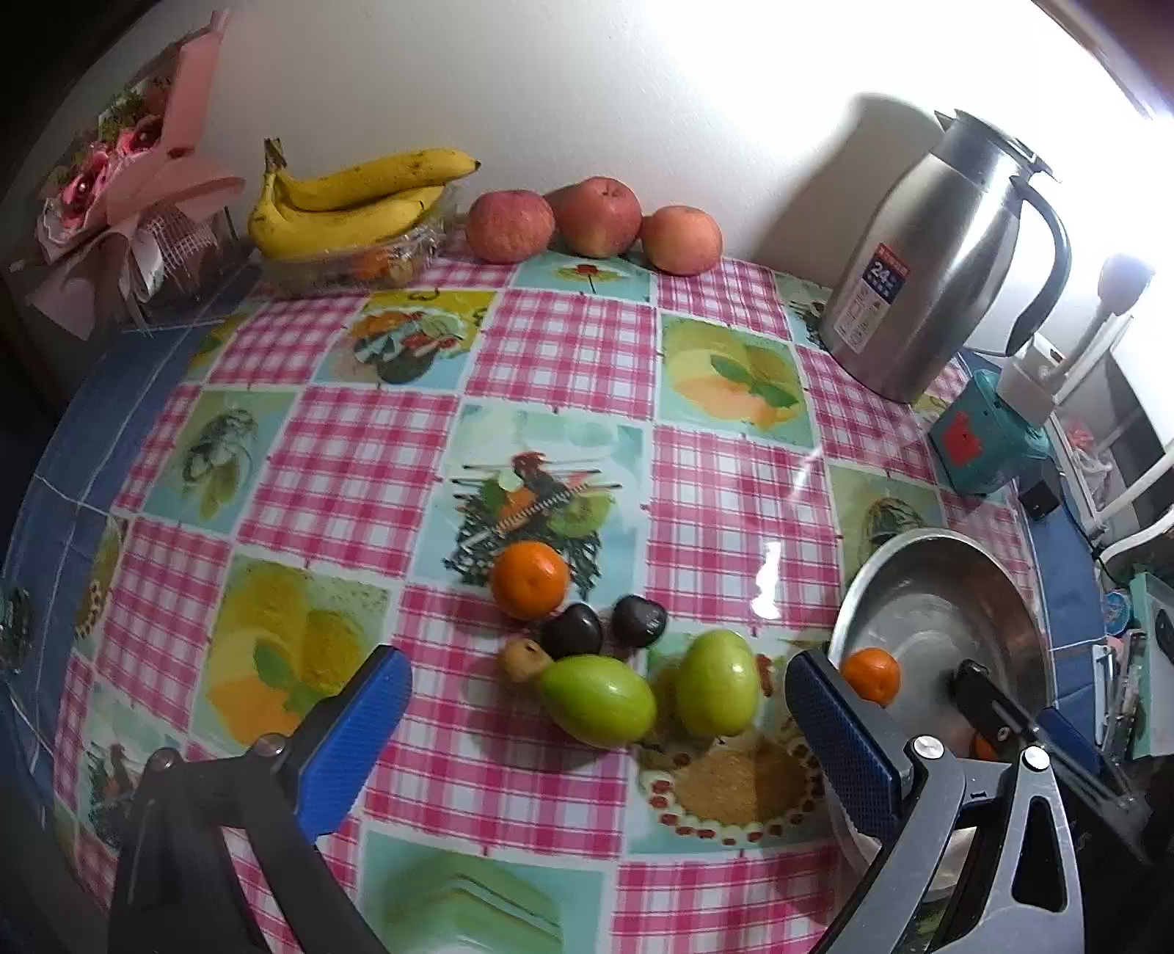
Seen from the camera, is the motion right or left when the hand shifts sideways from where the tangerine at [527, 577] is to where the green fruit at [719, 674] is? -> Right.
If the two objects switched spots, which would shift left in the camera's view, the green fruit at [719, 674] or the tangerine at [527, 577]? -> The green fruit.
